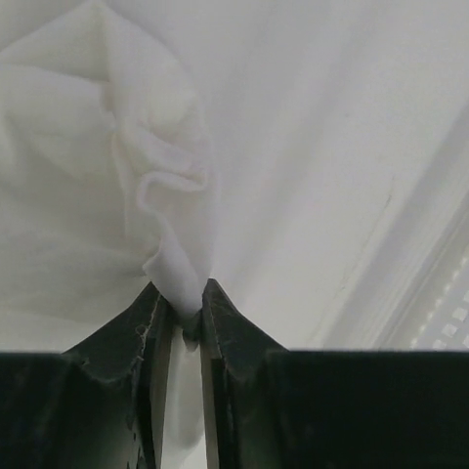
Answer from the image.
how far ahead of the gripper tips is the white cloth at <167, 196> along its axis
2.5 cm.

